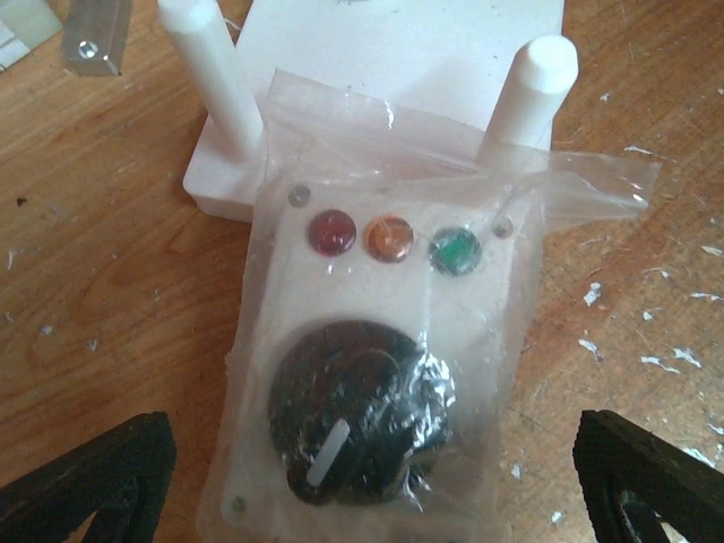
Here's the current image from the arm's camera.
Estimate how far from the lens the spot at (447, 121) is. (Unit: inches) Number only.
6.0

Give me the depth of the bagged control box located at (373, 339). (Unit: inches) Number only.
3.6

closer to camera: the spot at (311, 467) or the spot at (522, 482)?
spot at (311, 467)

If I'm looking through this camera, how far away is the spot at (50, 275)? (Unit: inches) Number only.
6.1

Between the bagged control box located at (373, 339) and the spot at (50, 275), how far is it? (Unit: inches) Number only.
5.1

